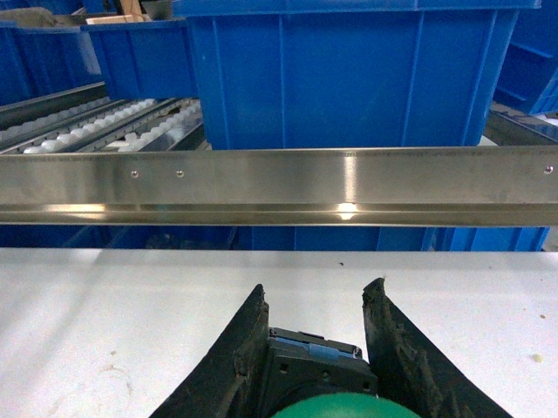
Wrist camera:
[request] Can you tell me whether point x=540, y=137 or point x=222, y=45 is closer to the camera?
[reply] Point x=222, y=45 is in front.
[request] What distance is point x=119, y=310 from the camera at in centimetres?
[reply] Roughly 44.7 cm from the viewpoint.
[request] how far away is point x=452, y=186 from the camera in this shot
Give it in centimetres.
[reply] The camera is 39.3 cm from point x=452, y=186.
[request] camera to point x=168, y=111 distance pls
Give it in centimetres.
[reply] Point x=168, y=111 sits about 84.7 cm away.
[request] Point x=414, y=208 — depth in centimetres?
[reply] Its depth is about 41.7 cm.
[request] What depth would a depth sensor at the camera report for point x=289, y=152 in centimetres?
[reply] It's roughly 38.4 cm from the lens.
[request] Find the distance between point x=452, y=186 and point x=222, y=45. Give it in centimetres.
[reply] approx 29.2 cm
